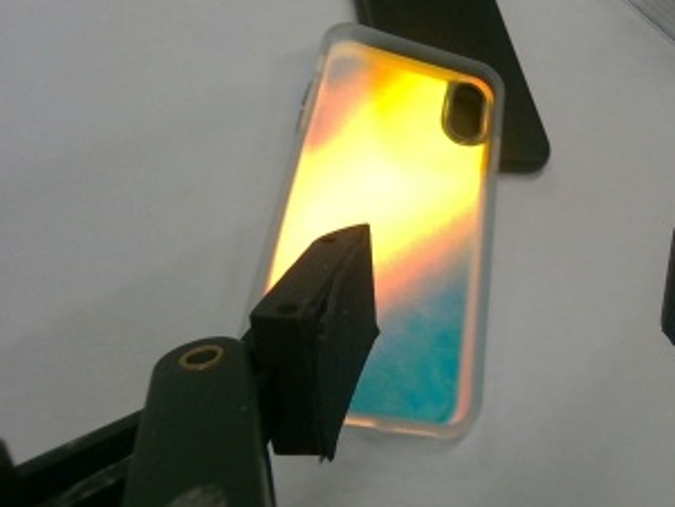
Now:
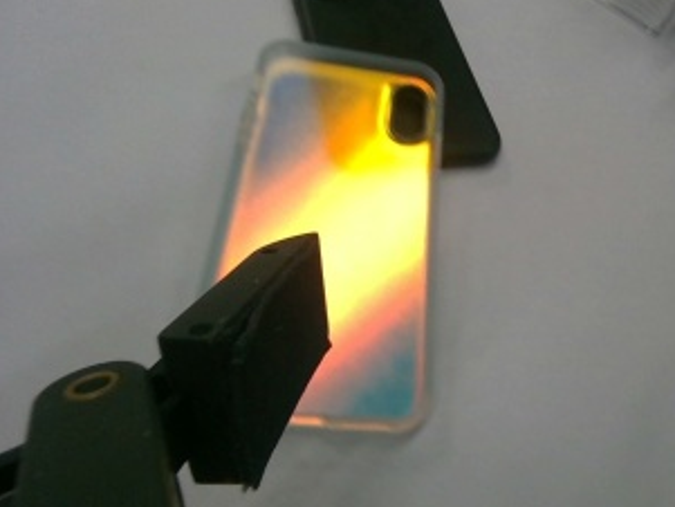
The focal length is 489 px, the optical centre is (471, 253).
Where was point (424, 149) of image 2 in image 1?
[480, 150]
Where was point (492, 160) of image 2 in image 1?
[540, 168]
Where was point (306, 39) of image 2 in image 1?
[363, 22]
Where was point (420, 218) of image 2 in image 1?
[471, 221]
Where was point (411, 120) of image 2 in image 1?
[468, 119]
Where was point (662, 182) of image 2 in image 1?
out of view
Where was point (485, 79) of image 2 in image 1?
[536, 85]
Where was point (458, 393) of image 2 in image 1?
[502, 403]
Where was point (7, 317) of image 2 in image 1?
[56, 281]
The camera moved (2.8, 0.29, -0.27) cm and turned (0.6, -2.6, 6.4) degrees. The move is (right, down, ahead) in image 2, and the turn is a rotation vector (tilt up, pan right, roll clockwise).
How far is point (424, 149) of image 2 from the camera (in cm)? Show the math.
Match in image 1: (480, 150)
Lens distortion: small
Corrected for the turn = (480, 150) rotated by (-0.6, 2.6, -6.4) degrees = (491, 154)
Disparity in x = 491 - 424 = 67 px
Pixels from centre = 491 - 471 = 20 px
Depth = (focal length · move right - pixels from centre · move ahead) / disparity = (489 · 2.8 - 20 · (-0.27)) / 67 = (1369.2 - (-5.4)) / 67 = 1374.6 / 67 = 20.5 cm
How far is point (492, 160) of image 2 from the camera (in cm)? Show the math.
Match in image 1: (540, 168)
Lens distortion: small
Corrected for the turn = (540, 168) rotated by (-0.6, 2.6, -6.4) degrees = (553, 164)
Disparity in x = 553 - 492 = 61 px
Pixels from centre = 553 - 471 = 82 px
Depth = (focal length · move right - pixels from centre · move ahead) / disparity = (489 · 2.8 - 82 · (-0.27)) / 61 = (1369.2 - (-22.14)) / 61 = 1391.34 / 61 = 22.8 cm
